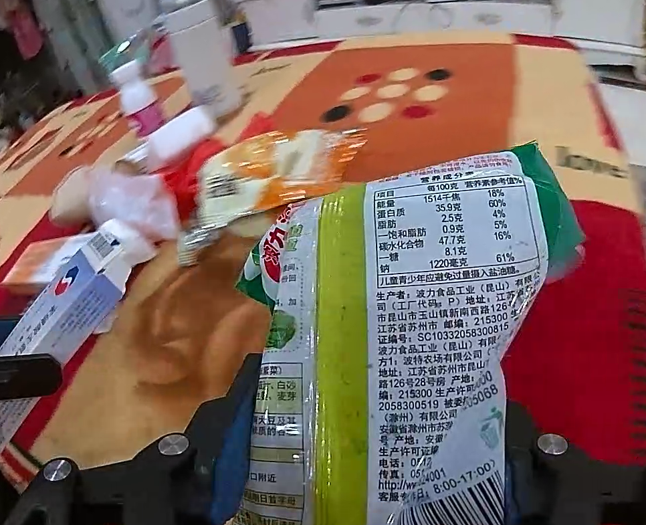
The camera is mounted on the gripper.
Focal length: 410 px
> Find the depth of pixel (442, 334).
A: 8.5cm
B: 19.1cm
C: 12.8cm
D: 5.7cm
A
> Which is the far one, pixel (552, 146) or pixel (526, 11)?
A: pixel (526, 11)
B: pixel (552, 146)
A
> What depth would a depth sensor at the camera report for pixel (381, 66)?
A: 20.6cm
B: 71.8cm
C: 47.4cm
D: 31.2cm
C
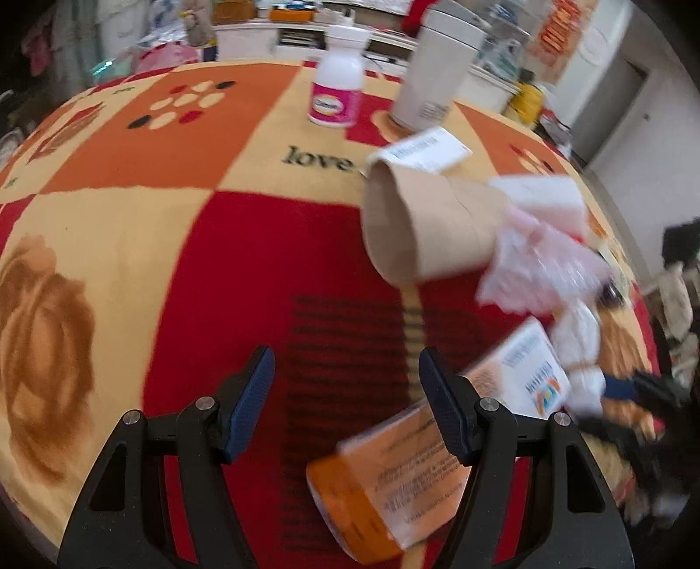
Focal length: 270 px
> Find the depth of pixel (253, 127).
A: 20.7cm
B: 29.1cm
A
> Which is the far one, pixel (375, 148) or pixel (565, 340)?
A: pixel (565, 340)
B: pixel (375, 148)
B
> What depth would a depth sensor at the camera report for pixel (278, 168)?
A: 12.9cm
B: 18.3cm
B
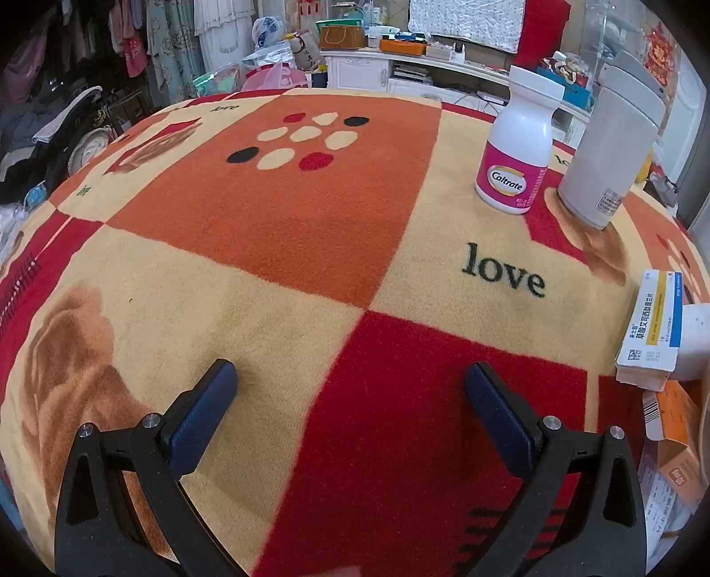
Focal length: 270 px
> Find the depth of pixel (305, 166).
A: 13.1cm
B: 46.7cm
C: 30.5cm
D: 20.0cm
D
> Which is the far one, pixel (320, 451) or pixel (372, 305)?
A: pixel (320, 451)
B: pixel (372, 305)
B
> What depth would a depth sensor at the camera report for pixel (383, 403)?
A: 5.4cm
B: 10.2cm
B
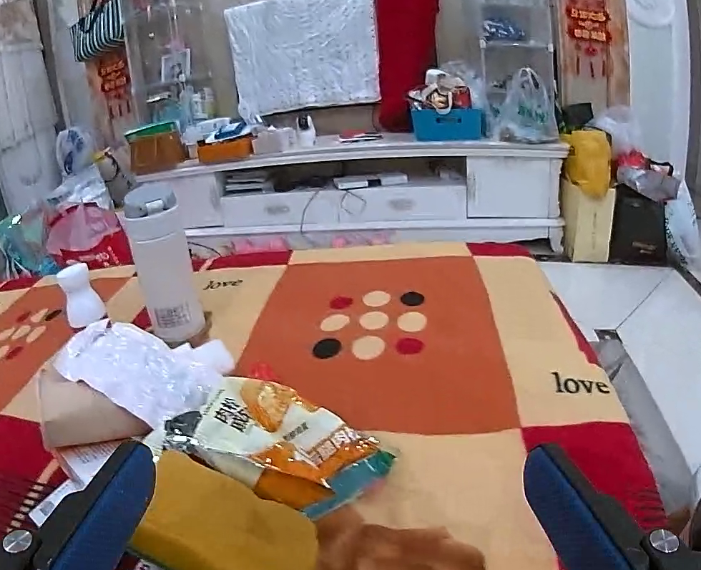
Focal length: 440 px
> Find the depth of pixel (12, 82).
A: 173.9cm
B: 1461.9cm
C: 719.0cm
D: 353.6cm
A
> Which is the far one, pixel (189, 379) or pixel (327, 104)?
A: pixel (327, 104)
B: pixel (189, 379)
A
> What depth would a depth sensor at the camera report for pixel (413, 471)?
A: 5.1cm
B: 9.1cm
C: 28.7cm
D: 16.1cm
C
